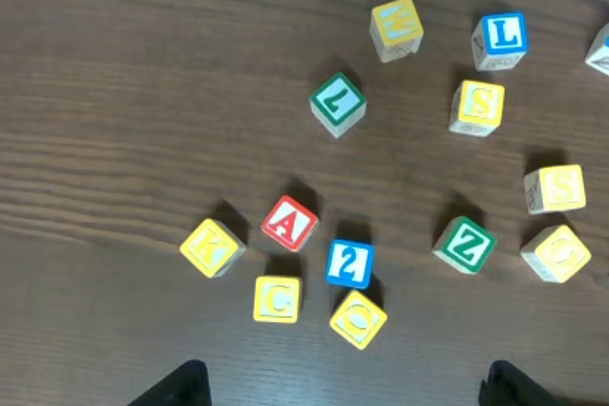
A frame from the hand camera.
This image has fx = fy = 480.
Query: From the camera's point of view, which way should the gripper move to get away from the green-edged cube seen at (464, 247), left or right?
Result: Left
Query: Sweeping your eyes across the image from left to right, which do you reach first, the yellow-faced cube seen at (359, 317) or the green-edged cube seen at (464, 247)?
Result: The yellow-faced cube
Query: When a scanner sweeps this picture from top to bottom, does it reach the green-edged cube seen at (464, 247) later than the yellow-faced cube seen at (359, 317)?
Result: No
